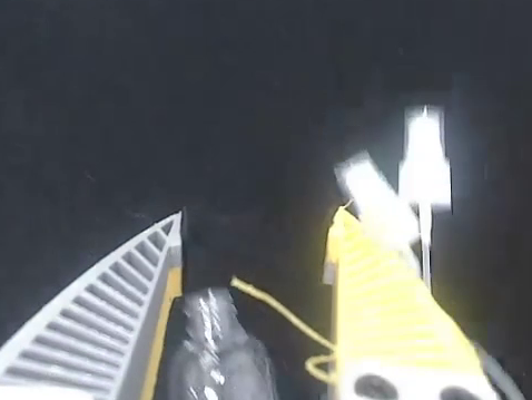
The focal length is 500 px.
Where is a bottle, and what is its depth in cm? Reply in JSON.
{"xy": [223, 387], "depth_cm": 18.5}
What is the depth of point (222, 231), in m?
0.22
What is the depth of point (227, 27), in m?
0.23
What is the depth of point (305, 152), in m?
0.23
